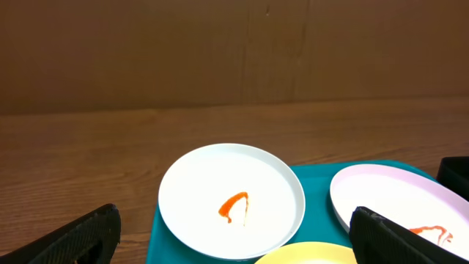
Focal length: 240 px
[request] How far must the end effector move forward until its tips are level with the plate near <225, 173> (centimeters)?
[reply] Around 22.3 centimetres forward.
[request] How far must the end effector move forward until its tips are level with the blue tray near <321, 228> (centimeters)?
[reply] Around 14.1 centimetres forward.
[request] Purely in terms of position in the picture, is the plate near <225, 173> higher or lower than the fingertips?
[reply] The plate near <225, 173> is higher in the picture.
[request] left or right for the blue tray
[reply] It's right for the blue tray.
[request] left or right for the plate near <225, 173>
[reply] left
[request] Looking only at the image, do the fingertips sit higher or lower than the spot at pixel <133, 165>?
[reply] In the image, the fingertips appear lower than the spot at pixel <133, 165>.
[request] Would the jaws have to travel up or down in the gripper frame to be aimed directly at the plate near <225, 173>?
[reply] The gripper should go down.
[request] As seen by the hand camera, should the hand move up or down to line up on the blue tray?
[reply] Down, in its own frame.
